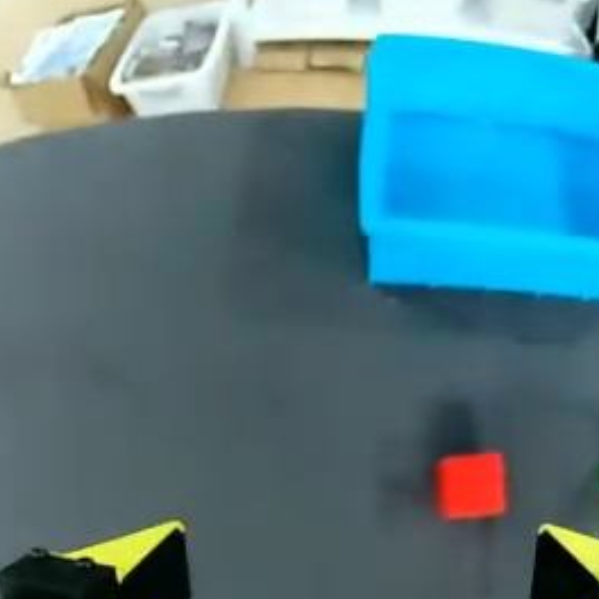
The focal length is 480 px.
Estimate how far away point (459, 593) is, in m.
0.237
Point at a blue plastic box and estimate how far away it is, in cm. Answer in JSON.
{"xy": [518, 169], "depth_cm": 32.1}
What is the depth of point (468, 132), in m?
0.328
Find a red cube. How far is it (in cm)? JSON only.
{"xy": [468, 479], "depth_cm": 22.9}
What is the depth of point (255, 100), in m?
1.291
